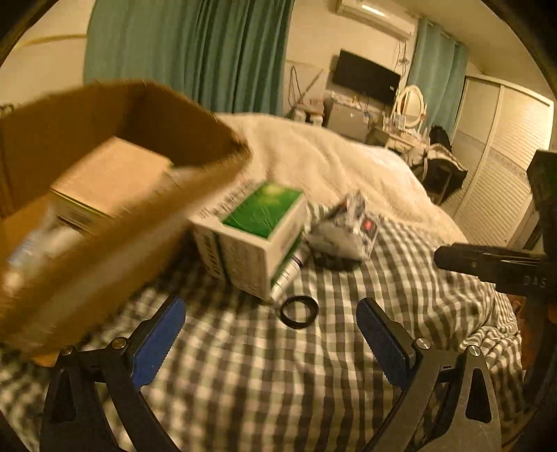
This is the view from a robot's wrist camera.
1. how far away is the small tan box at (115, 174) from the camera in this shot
13 cm
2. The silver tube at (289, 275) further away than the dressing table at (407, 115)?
no
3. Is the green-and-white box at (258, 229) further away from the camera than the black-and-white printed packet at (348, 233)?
no
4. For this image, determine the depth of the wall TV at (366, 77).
159 cm
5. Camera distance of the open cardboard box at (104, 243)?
9 cm
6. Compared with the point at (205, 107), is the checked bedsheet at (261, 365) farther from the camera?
no
